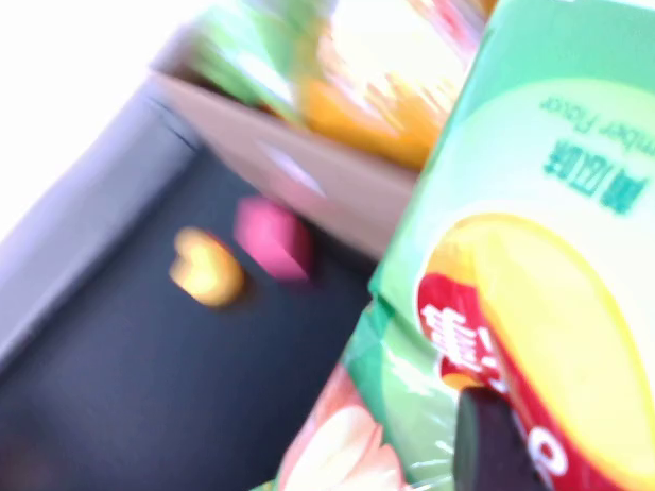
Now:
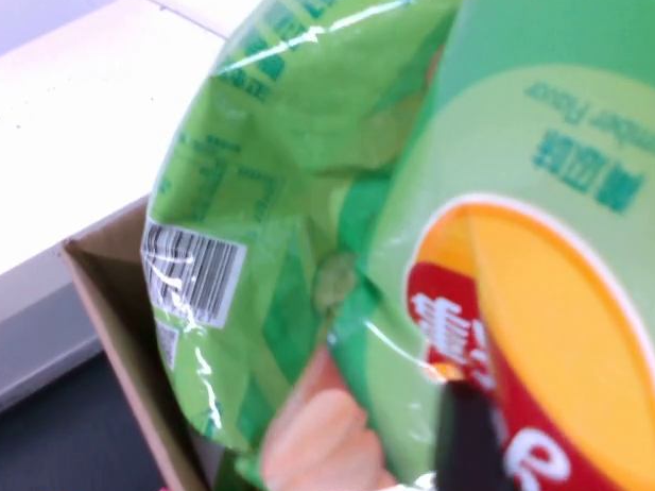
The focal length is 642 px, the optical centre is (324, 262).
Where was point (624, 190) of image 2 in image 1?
moved
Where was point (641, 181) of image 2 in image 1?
moved
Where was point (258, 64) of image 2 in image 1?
out of view
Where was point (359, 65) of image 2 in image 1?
out of view
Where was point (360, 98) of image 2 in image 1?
out of view
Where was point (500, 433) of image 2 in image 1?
on the gripper
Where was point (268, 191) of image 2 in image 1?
out of view
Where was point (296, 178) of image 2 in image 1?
out of view
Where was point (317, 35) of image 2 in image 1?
out of view
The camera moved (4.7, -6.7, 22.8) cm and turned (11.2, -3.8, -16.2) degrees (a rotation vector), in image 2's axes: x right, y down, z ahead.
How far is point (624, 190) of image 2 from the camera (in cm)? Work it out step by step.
Match in image 1: it moved, so can't triangulate
Depth ≈ 9.2 cm
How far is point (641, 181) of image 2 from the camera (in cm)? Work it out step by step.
Match in image 1: it moved, so can't triangulate
Depth ≈ 9.1 cm
